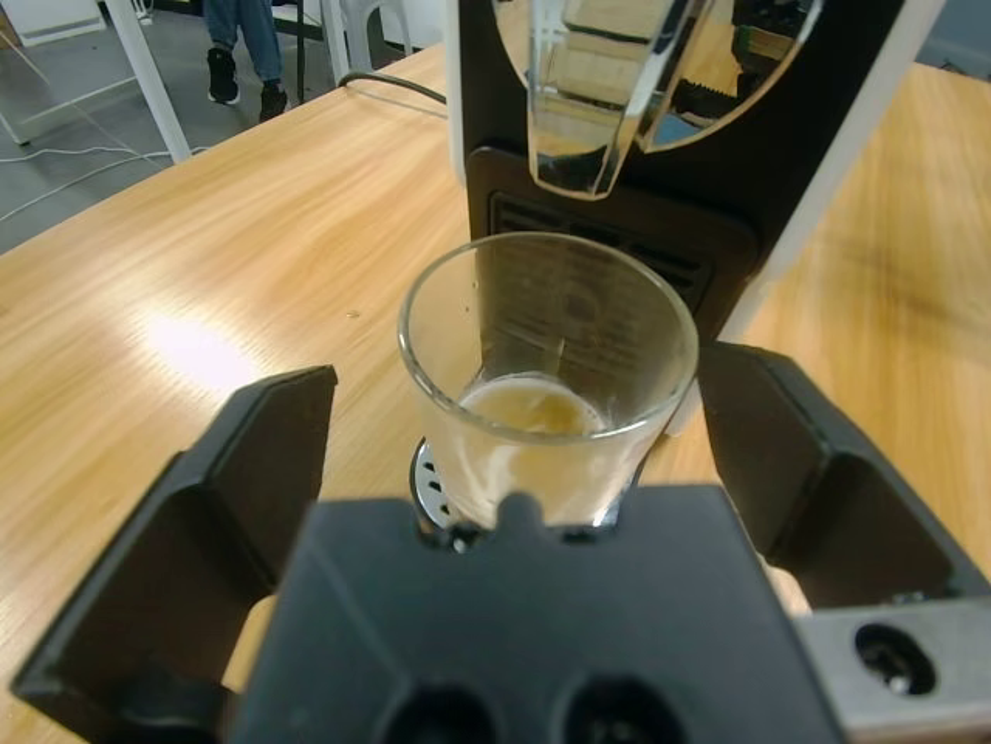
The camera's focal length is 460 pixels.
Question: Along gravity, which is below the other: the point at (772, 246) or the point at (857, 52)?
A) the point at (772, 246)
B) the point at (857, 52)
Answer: A

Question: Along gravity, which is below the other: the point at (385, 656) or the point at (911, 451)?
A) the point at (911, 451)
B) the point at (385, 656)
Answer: A

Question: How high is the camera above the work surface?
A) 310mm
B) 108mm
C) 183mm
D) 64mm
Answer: C

